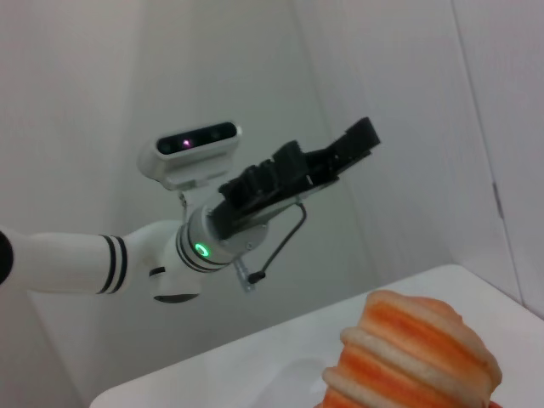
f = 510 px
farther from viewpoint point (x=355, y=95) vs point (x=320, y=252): point (x=320, y=252)
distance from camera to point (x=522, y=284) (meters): 0.80
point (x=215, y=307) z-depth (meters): 1.34
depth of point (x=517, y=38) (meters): 0.62
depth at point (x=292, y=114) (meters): 1.26
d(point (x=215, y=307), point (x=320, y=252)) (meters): 0.31
